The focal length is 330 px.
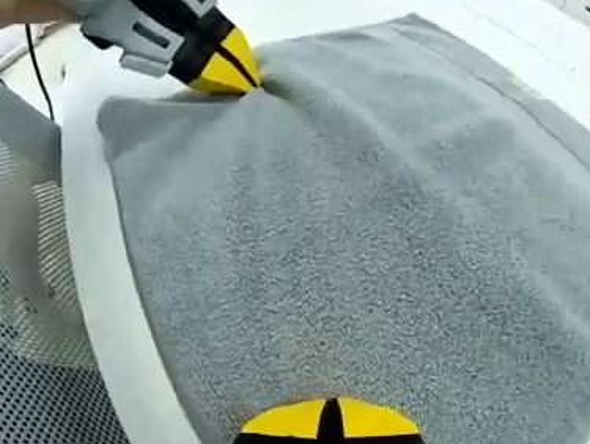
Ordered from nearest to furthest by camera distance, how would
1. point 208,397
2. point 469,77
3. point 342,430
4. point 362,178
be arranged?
1. point 342,430
2. point 208,397
3. point 362,178
4. point 469,77

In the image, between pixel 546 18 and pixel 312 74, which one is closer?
pixel 312 74

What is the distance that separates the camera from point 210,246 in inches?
6.18

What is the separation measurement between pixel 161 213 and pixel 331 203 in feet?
0.298

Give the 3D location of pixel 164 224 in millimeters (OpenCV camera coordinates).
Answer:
(-69, 0, 167)

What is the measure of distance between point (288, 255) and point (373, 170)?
0.069 metres

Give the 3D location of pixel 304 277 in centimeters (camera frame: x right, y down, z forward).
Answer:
(0.4, 2.4, 14.3)

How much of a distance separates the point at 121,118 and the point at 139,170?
0.207 ft

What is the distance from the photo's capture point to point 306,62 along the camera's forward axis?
0.251 metres

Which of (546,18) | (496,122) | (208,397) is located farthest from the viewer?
(546,18)

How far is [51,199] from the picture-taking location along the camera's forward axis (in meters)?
0.186

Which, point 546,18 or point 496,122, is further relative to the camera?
point 546,18

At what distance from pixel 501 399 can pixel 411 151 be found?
142 millimetres

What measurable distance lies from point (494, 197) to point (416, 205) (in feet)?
0.170

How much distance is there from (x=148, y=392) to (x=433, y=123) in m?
0.224

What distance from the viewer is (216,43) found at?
19.7 centimetres

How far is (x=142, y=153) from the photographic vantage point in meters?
0.199

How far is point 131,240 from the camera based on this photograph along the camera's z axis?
6.41 inches

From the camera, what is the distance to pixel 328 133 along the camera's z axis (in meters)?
0.196

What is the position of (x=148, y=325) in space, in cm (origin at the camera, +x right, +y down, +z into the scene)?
(-6.8, 4.5, 13.6)

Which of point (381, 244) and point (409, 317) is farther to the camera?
point (381, 244)

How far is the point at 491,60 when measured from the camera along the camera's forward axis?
0.927ft

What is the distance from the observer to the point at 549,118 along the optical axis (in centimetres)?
22.6
